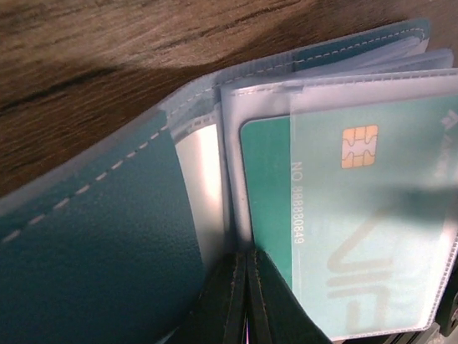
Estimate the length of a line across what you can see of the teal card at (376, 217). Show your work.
Actual size ≈ 5.4 cm
Endpoints: (254, 233), (450, 209)
Size in the image = √((450 − 254)² + (233 − 209)²) = 197 px
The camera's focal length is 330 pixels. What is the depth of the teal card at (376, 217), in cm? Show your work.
Distance from the camera = focal length × actual size ÷ size in the image = 330 × 5.4 ÷ 197 = 9.0 cm
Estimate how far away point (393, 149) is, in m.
0.079
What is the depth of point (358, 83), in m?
0.070
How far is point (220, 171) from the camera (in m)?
0.079
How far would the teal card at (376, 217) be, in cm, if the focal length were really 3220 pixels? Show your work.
Distance from the camera = focal length × actual size ÷ size in the image = 3220 × 5.4 ÷ 197 = 88.3 cm
